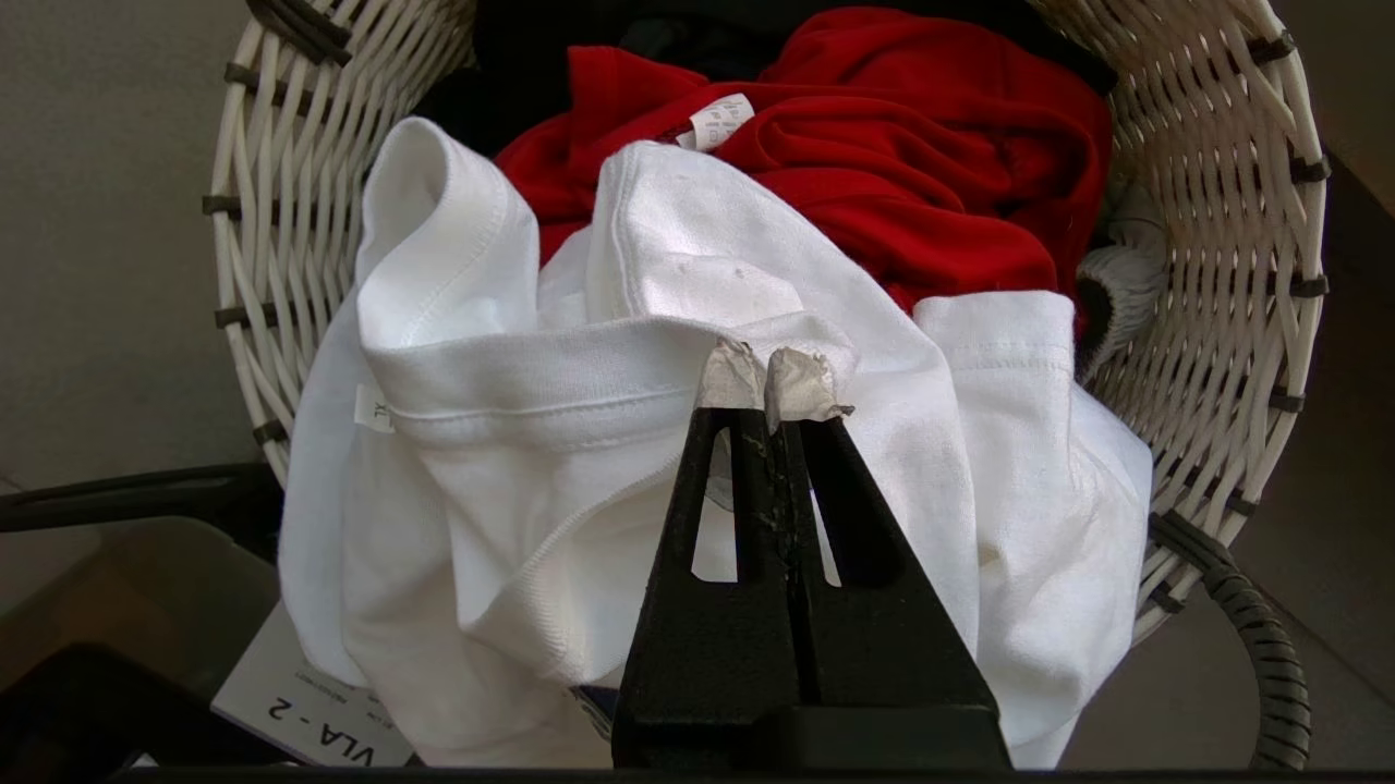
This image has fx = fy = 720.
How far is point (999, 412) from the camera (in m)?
0.20
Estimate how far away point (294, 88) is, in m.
0.23
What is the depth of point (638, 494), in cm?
15.7
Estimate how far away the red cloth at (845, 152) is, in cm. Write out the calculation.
Actual size ≈ 19.0 cm
Edge pixels: (570, 113), (1101, 189)
Size in pixels = √((1101 − 570)² + (189 − 113)²) = 536 px
Distance from the camera = focal length × actual size ÷ size in pixels = 720 × 19.0 ÷ 536 = 25.5 cm
